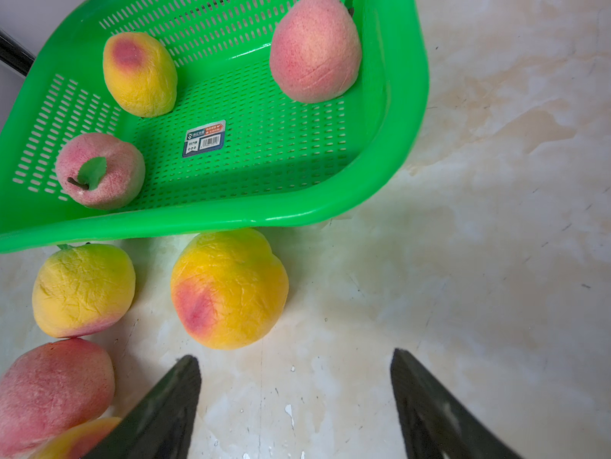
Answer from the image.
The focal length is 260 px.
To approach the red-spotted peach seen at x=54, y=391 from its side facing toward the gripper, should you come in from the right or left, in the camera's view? Right.
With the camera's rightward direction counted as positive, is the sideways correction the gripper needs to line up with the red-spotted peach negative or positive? Negative.
